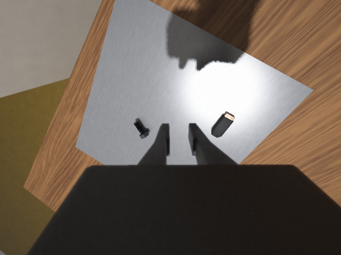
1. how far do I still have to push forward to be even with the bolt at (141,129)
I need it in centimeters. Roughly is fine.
14 cm
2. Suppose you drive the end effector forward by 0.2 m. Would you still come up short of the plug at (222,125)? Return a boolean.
False
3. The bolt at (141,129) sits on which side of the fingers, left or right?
Left
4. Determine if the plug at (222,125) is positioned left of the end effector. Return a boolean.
False
